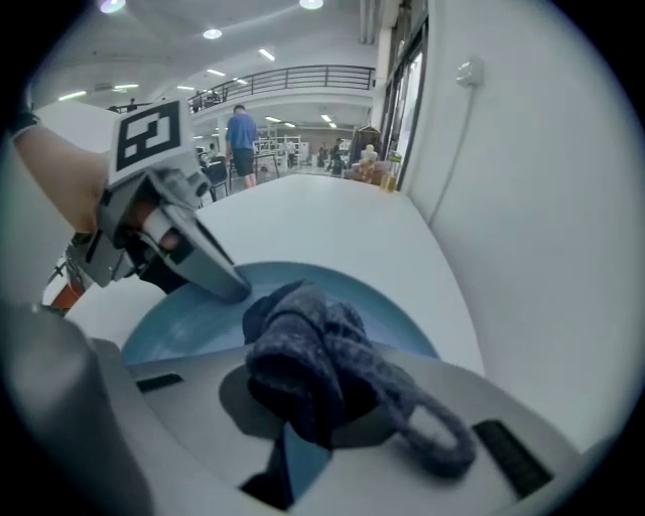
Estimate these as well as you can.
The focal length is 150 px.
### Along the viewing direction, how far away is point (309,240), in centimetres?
About 27 centimetres.

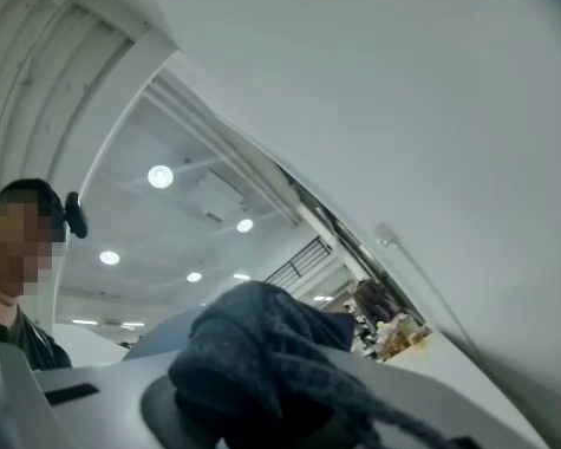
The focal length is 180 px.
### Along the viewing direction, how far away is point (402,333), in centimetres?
About 77 centimetres.

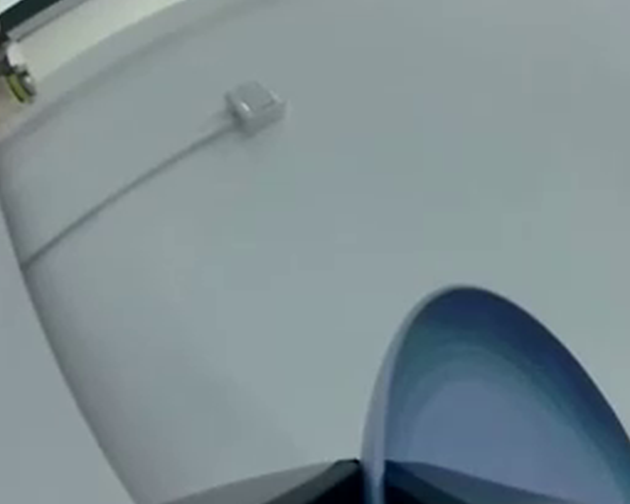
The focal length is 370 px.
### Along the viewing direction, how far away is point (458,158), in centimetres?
About 69 centimetres.

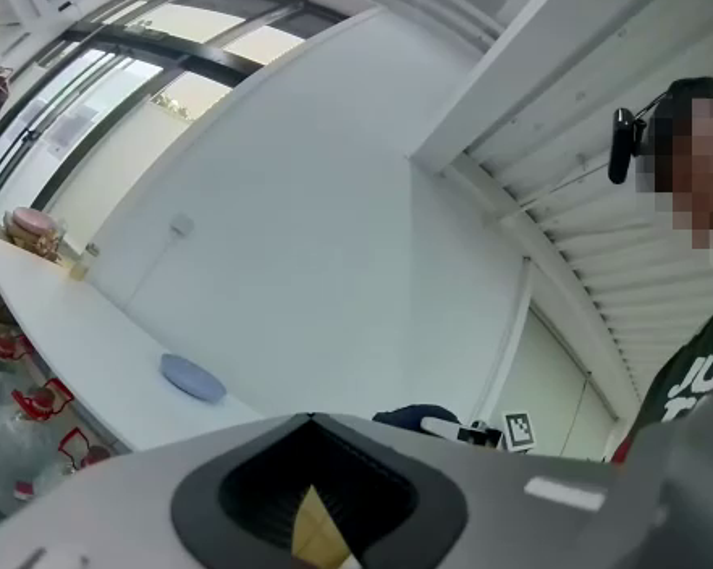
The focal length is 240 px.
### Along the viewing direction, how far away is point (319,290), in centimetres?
About 118 centimetres.

